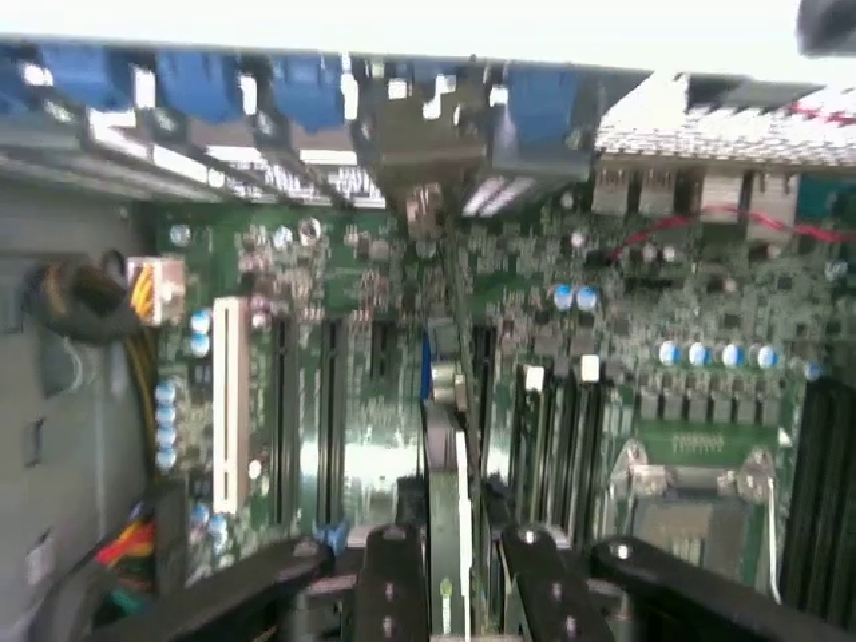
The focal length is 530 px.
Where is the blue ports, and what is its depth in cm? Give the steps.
Location: (202, 87)
Endpoints: (162, 86), (238, 86)
Apparent size = 238 - 162 = 76 px
Actual size ~ 1.3 cm
Depth = focal length * actual size / apparent size = 530 * 1.3 / 76 = 9.1 cm
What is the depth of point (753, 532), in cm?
22.9
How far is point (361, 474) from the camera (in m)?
0.225
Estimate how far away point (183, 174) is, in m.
0.144
